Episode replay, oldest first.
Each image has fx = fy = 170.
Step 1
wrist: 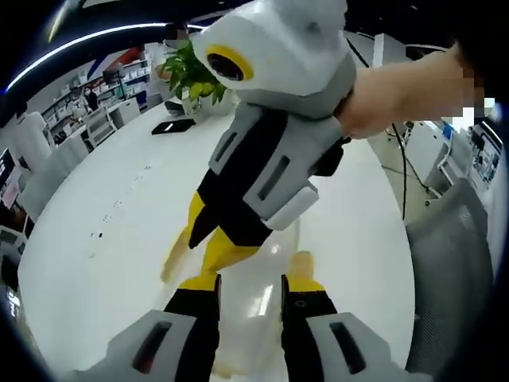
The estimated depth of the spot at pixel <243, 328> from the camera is 151 mm.
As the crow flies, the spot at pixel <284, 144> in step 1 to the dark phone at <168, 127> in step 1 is 603 mm.
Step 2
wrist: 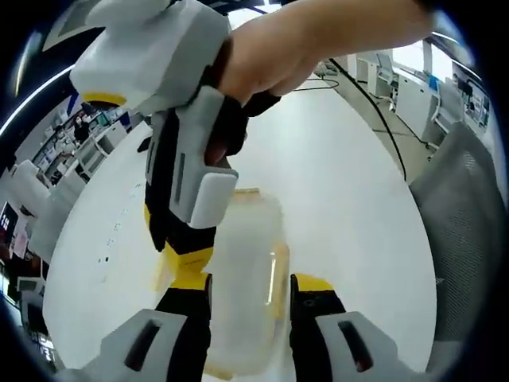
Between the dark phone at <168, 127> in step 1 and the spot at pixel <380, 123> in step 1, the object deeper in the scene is the dark phone at <168, 127> in step 1.
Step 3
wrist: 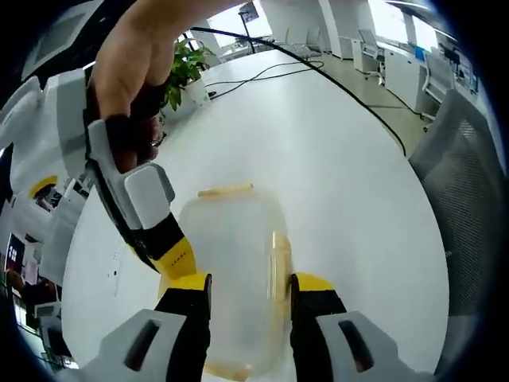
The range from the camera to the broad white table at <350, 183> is 211 mm.
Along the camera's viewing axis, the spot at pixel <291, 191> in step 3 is 235 mm out.
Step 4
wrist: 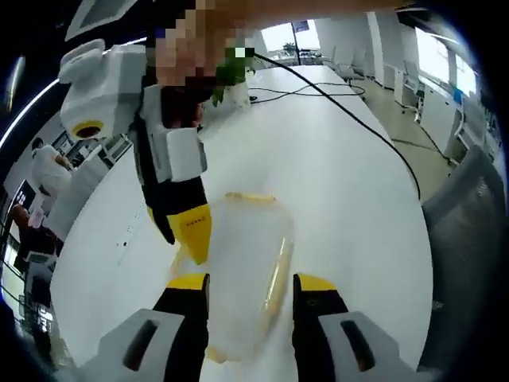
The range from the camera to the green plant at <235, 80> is 504 mm.
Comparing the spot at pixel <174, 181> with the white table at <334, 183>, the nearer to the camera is the spot at pixel <174, 181>.
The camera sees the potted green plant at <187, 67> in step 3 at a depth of 406 mm.
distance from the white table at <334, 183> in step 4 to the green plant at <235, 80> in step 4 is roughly 506 mm
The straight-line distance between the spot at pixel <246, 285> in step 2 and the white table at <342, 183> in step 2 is 208 mm.
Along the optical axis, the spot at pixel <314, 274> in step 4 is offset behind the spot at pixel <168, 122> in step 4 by 99 mm.
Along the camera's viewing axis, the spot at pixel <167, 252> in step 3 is 89 mm out.
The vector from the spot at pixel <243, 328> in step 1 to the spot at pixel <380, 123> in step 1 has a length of 231 mm.
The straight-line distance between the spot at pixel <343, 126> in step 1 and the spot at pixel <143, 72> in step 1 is 6059 mm.
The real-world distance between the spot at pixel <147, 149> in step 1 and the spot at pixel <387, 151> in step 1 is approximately 3162 mm.
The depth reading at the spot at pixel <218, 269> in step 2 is 201 mm.
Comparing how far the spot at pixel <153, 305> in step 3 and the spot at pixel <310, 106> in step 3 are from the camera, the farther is the spot at pixel <310, 106> in step 3.
